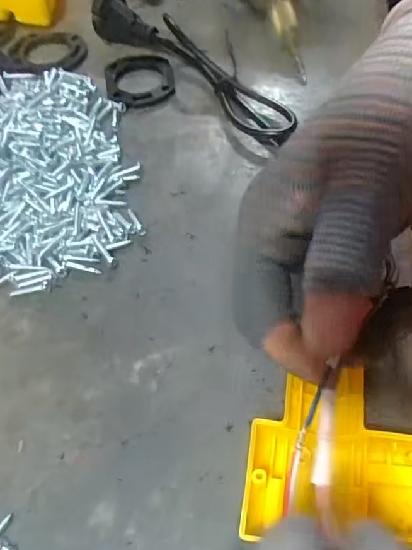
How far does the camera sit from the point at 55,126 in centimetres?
33.7

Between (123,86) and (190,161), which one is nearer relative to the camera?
(190,161)

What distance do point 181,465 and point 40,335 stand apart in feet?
0.344

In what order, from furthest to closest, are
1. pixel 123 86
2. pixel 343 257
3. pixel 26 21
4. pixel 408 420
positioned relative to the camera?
pixel 26 21, pixel 123 86, pixel 408 420, pixel 343 257

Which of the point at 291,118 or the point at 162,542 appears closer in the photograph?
the point at 162,542

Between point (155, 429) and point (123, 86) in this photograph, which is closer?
point (155, 429)

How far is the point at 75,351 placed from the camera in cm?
24.9

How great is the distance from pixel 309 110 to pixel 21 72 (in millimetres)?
216

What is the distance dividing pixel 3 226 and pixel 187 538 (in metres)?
0.208

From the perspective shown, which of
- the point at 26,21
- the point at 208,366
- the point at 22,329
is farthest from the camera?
the point at 26,21

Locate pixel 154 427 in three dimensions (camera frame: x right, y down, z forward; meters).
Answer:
(-0.024, 0.074, 0.218)

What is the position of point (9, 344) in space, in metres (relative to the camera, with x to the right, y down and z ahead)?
(-0.102, 0.039, 0.257)

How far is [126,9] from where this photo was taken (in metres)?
0.395

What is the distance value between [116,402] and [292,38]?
300mm

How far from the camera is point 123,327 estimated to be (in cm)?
25.5

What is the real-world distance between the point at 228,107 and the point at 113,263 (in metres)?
0.145

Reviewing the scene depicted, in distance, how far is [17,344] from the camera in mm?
255

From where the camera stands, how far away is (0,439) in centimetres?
22.5

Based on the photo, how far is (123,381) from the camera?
236 millimetres

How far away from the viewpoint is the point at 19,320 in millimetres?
264

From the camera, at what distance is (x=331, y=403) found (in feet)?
0.463

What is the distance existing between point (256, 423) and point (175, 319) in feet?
0.275

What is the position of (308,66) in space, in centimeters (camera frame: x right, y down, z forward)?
(8.0, -15.1, 37.5)
